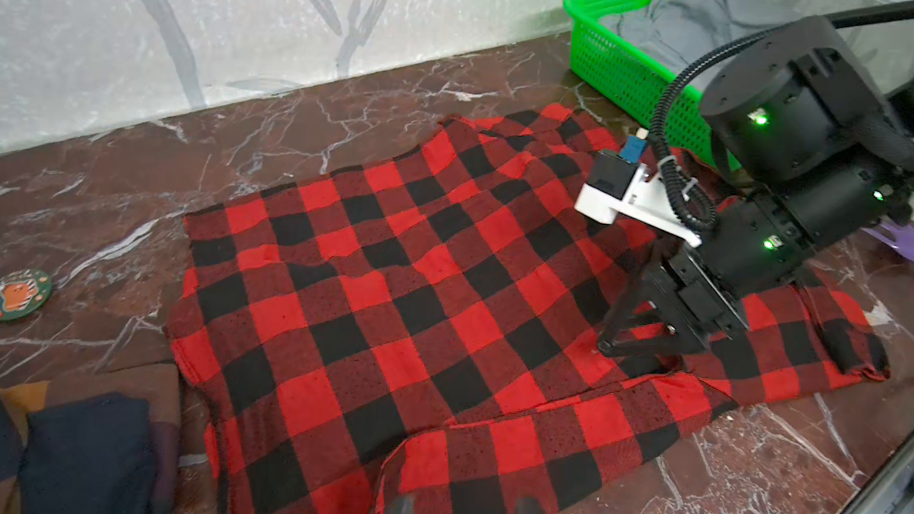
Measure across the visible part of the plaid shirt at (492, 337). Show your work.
True span ≈ 40.3 cm
Opposite edges: (409, 152), (567, 505)
Apparent span = sqrt((567 - 409)^2 + (505 - 152)^2) = 387 px
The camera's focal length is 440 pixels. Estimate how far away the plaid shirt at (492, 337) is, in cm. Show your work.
Distance = focal length * true span / apparent span = 440 * 40.3 / 387 = 45.8 cm
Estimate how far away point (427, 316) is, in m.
0.42
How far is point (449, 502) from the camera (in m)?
0.33
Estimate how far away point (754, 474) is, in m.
0.37
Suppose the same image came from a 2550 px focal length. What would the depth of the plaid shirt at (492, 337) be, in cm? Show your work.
Distance = focal length * true span / apparent span = 2550 * 40.3 / 387 = 265.5 cm
